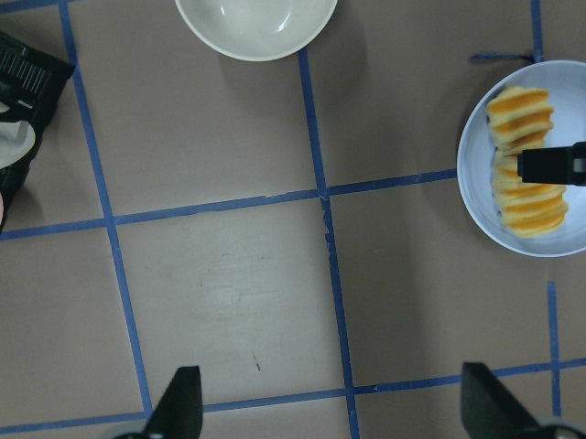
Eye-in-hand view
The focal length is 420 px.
Could you check if pixel [110, 40] is closer to the camera than 0.9 m? Yes.
What is the distance between the camera and pixel [406, 372]? Tell me briefly. 0.496 m.
Please compare pixel [308, 30] and pixel [480, 343] and say which is nearer to the camera. Tell me briefly. Pixel [308, 30] is nearer.
Range to pixel [150, 381]? Tell me briefly. That's 0.502 m.
